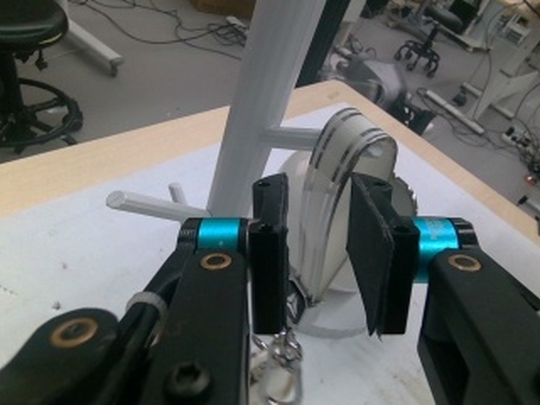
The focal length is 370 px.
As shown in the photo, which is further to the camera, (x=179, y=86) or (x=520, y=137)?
(x=520, y=137)

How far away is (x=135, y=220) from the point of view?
12.87 inches

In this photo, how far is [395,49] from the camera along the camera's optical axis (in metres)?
3.012

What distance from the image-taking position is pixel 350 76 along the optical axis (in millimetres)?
2065

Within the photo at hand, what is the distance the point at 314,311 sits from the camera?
301 mm

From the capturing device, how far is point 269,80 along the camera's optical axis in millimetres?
121

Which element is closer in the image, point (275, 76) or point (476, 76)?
point (275, 76)

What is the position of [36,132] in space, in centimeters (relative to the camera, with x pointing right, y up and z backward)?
(-71.1, 21.3, -114.3)

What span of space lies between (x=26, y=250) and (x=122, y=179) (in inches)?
4.13

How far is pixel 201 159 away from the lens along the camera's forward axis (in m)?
0.412

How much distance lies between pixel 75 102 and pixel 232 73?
2.980 feet

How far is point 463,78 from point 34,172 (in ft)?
11.499

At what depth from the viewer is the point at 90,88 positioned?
1.475 meters

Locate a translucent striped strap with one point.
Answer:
(341, 159)

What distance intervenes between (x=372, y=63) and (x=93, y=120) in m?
1.440

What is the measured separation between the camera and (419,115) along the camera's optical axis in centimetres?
195.1

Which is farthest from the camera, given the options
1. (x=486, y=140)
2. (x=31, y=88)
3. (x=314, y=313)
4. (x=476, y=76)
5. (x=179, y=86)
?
(x=476, y=76)

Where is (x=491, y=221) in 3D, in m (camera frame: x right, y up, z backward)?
(0.320, -0.028, -0.511)
